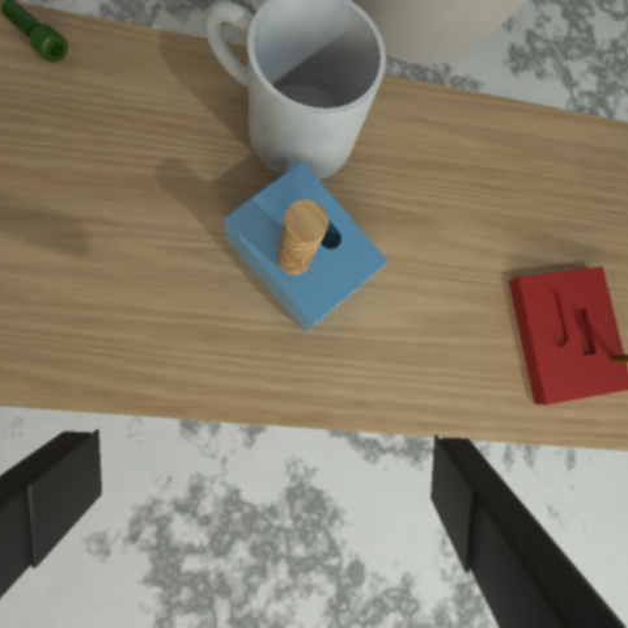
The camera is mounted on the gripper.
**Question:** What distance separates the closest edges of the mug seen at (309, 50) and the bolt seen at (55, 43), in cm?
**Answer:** 9 centimeters

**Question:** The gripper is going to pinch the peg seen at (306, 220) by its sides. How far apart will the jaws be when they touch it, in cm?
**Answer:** 2 centimeters

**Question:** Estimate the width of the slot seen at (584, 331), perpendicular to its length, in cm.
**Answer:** 1 centimeter

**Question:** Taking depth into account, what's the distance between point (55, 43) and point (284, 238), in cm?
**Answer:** 22 centimeters

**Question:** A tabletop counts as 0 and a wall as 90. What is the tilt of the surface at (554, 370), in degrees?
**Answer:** 0 degrees

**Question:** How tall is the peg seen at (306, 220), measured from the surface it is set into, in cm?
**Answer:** 6 centimeters

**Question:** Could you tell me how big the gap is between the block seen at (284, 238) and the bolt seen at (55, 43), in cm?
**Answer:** 16 centimeters

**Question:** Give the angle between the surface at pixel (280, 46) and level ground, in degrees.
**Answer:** 90 degrees

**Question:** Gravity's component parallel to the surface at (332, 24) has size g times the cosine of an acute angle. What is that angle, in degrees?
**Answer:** 0 degrees

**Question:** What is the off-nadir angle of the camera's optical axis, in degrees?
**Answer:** 12 degrees

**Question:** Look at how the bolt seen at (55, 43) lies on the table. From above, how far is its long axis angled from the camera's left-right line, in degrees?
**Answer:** 41 degrees

